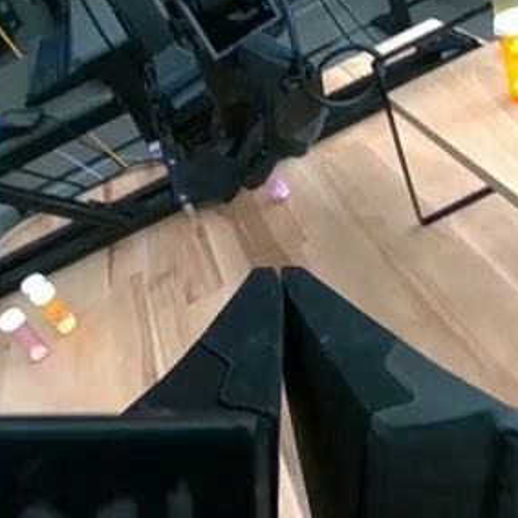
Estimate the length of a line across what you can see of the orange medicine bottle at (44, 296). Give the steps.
True size ≈ 7.6 cm
Endpoints: (28, 279), (74, 328)
Apparent size = √((74 − 28)² + (328 − 279)²) = 67 px
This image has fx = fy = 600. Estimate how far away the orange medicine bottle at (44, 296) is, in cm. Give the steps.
Distance from the camera = focal length × true size / apparent size = 600 × 7.6 / 67 = 68.1 cm
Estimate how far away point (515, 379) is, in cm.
41.7
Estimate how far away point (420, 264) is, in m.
0.54
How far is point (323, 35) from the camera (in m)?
3.24
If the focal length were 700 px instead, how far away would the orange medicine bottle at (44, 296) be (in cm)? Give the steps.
Distance from the camera = focal length × true size / apparent size = 700 × 7.6 / 67 = 79.4 cm
